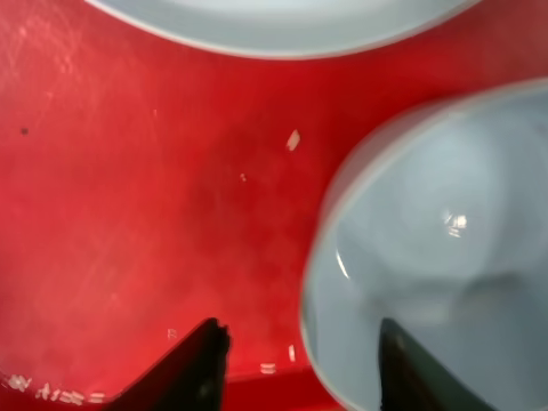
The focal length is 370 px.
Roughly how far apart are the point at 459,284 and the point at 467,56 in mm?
94

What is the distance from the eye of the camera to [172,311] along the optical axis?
15.9 cm

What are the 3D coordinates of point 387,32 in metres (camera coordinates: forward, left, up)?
(0.112, -0.035, 0.054)

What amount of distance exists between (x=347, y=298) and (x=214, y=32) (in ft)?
0.35

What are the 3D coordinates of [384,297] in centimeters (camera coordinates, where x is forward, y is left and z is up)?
(15.3, -4.7, -3.9)

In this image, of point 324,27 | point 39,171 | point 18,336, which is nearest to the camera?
point 324,27

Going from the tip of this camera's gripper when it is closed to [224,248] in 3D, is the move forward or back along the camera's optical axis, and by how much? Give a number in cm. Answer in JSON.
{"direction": "forward", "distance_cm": 5.2}

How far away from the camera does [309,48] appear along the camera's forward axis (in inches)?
4.46

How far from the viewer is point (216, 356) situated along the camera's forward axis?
8.6 centimetres

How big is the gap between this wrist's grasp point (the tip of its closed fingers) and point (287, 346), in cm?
8.0

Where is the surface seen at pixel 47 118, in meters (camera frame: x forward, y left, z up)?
(0.125, 0.073, 0.028)

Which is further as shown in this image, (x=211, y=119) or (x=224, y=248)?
(x=224, y=248)

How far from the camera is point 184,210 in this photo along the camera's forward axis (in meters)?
0.14

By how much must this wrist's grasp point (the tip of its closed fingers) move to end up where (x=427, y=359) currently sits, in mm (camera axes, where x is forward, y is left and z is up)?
(-27, -23, 5)

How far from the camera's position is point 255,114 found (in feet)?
0.41

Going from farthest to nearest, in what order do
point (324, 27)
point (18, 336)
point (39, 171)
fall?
point (18, 336)
point (39, 171)
point (324, 27)

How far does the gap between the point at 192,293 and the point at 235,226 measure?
3.7 cm

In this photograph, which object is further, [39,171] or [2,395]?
[2,395]

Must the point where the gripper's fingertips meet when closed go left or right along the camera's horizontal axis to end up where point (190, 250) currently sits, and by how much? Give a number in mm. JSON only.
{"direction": "left", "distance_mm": 39}

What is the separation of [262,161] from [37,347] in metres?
0.13

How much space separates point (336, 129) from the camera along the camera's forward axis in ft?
0.42

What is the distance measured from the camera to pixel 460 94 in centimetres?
12.3

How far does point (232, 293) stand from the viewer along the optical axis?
0.16 m

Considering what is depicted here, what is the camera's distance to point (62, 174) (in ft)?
0.44

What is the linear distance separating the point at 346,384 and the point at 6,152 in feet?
0.45

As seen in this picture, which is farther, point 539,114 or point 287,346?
point 287,346

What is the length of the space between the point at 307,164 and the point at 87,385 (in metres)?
0.14
